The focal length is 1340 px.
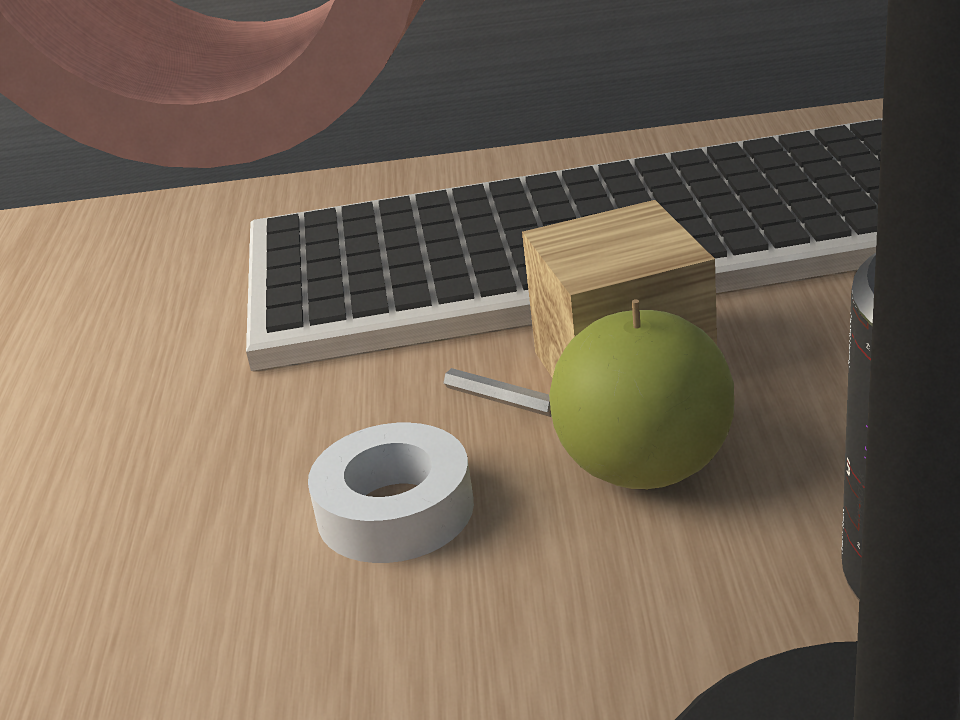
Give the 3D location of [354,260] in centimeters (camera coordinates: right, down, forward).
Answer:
(-5.9, -4.7, 62.8)

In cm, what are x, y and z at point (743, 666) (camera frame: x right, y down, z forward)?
(8.0, 9.3, 40.9)

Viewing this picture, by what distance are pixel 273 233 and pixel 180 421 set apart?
14.0cm

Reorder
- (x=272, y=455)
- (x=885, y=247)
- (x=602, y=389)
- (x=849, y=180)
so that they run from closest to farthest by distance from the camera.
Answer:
(x=885, y=247)
(x=602, y=389)
(x=272, y=455)
(x=849, y=180)

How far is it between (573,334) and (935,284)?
26.4 centimetres

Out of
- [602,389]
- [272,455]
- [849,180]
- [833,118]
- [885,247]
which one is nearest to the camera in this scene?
[885,247]

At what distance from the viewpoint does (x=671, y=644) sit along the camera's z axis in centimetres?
42.0

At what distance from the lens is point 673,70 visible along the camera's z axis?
840 mm

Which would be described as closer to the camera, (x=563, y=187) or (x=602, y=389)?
(x=602, y=389)

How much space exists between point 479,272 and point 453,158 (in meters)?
0.17

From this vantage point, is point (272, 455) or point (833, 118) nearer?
point (272, 455)

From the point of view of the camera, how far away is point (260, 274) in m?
0.63

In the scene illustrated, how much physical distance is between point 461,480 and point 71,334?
25.4cm

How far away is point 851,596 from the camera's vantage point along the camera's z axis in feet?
1.41

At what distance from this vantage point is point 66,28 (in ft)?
0.89

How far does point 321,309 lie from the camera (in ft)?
1.94

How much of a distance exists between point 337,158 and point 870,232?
379 mm

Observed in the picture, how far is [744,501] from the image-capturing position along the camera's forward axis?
1.557 ft

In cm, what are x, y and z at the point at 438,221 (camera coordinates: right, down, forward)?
(-2.0, -6.7, 65.3)

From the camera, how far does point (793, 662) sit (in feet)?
1.28

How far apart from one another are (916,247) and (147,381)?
1.361ft

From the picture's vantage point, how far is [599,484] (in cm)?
49.2
